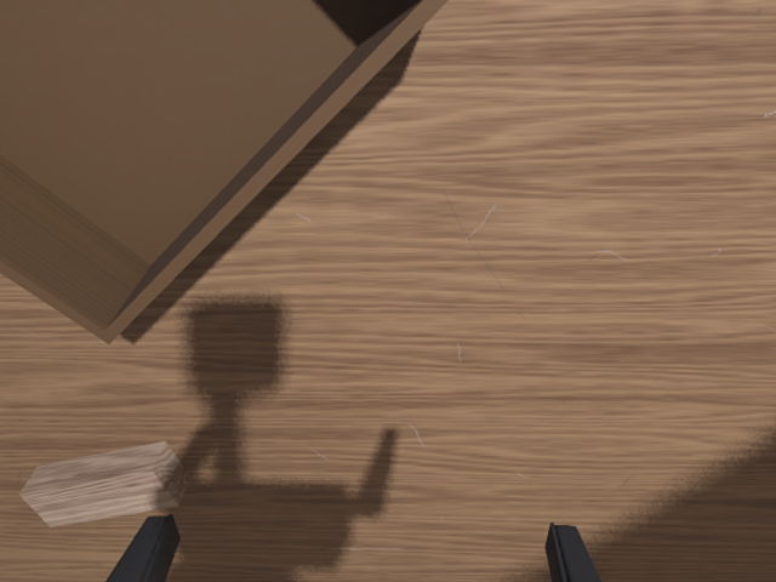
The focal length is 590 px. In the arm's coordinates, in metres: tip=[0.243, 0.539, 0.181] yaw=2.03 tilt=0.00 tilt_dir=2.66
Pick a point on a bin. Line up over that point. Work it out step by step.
Bin: at (161, 129)
Going straight down, the gripper lands at: (384, 220)
Gap right in the picture ≈ -0.084 m
Gap up in the picture ≈ 0.040 m
Picture right, in the arm's axes = (cos(yaw), sin(yaw)) = (cos(2.03), sin(2.03)) = (-0.443, 0.896)
Picture up, in the arm's axes = (-sin(yaw), cos(yaw)) = (-0.896, -0.443)
Move = gap right × picture right + gap up × picture up = -0.084 × (-0.443, 0.896) + 0.040 × (-0.896, -0.443) = (0.001, -0.093) m
Goal = tip + move = (0.243, 0.539) + (0.001, -0.093) = (0.244, 0.446) m
Length of the move = √(0.001² + (-0.093)²) = 0.093 m
Lined up before moving (within 0.02 m)? 0.093 ≥ 0.02, so no
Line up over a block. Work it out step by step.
Block: at (107, 485)
Going straight down, the gripper lands at: (384, 220)
Gap right in the picture ≈ -0.151 m
Gap up in the picture ≈ -0.147 m
Picture right, in the arm's axes = (cos(yaw), sin(yaw)) = (cos(2.03), sin(2.03)) = (-0.443, 0.896)
Picture up, in the arm's axes = (-sin(yaw), cos(yaw)) = (-0.896, -0.443)
Move = gap right × picture right + gap up × picture up = -0.151 × (-0.443, 0.896) + (-0.147) × (-0.896, -0.443) = (0.199, -0.070) m
Goal = tip + move = (0.243, 0.539) + (0.199, -0.070) = (0.442, 0.469) m
Length of the move = √(0.199² + (-0.070)²) = 0.211 m
Lined up before moving (within 0.02 m)? 0.211 ≥ 0.02, so no
